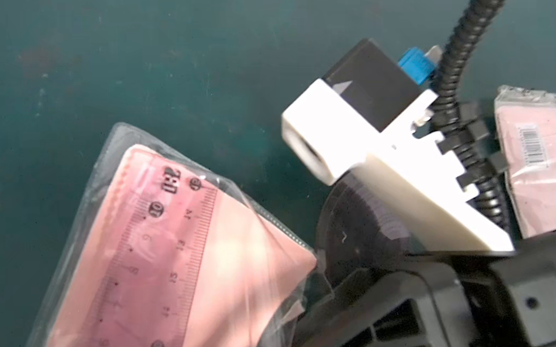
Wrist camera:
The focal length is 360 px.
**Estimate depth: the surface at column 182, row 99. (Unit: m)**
0.175 m

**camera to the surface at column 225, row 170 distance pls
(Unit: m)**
0.173 m

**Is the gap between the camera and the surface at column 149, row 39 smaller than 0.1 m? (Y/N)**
N

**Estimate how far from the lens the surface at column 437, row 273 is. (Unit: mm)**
106 mm

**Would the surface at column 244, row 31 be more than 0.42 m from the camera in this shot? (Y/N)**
N

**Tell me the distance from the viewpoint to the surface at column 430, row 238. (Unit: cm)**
12.2 cm

